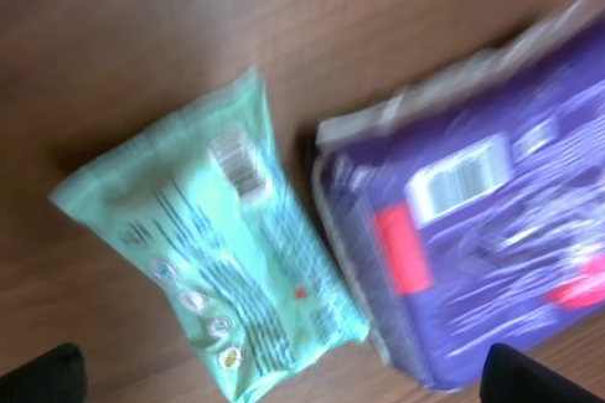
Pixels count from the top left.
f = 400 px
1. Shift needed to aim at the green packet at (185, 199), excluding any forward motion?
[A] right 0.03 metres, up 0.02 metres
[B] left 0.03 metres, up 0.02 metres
[B] left 0.03 metres, up 0.02 metres
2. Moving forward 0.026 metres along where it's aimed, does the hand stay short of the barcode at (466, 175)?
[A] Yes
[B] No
[A] Yes
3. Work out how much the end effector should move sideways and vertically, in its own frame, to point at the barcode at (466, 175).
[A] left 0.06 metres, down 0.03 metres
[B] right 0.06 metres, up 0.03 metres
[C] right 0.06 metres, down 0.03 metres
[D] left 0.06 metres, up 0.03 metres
[B] right 0.06 metres, up 0.03 metres
